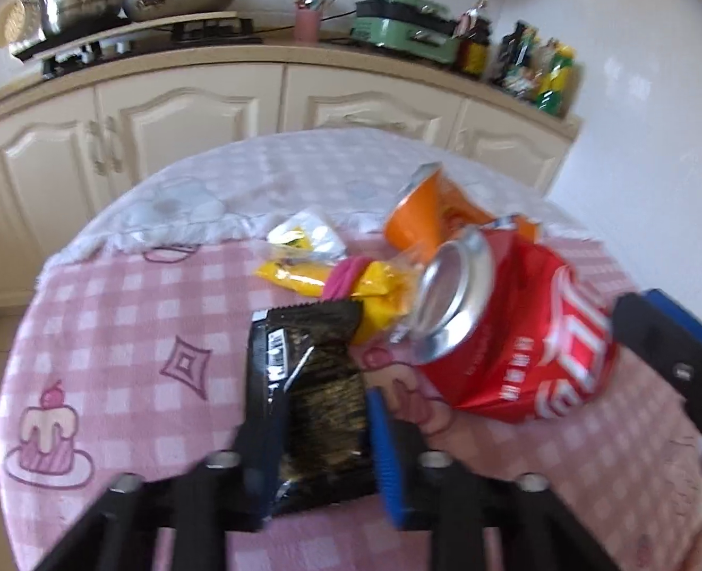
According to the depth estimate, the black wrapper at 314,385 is 11.6 cm from the camera.
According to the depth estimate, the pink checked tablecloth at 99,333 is 12.6 cm from the camera.
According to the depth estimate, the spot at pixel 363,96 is 62.0 cm from the camera.
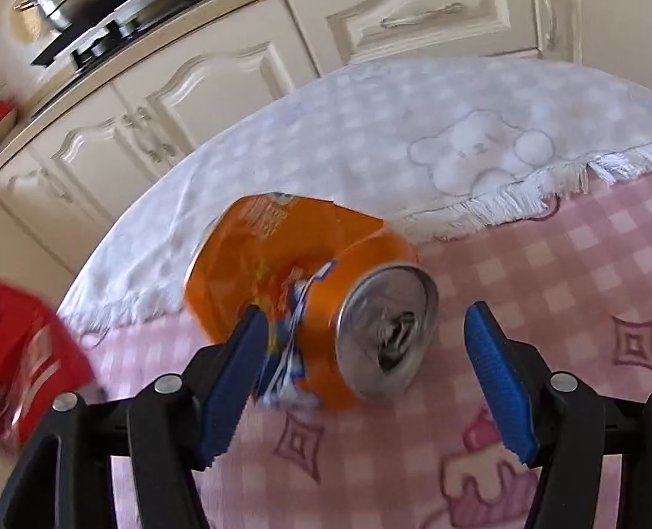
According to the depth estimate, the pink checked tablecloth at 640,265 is 12.6 cm from the camera.
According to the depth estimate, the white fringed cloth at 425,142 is 21.9 cm from the camera.
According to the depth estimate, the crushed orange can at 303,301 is 12.7 cm from the camera.
